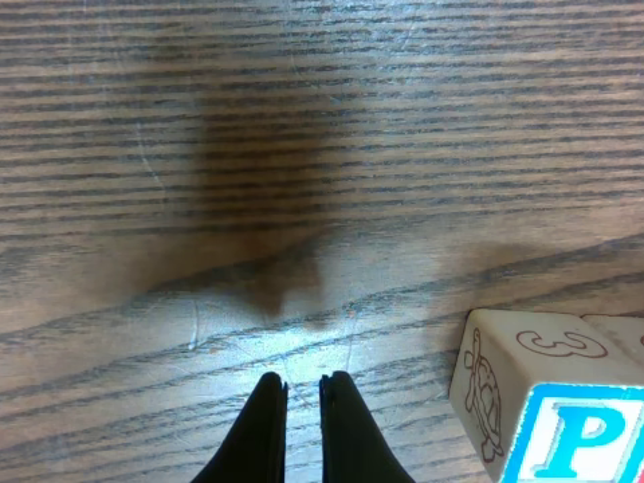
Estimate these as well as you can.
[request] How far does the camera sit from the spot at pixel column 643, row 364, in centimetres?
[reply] 9.7 centimetres
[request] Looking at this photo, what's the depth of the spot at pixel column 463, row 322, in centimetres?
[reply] 11.6 centimetres
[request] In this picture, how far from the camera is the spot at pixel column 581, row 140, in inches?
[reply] 4.0 inches
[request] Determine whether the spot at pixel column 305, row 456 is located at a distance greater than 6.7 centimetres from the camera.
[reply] Yes
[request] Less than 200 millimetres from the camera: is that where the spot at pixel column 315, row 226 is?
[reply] Yes
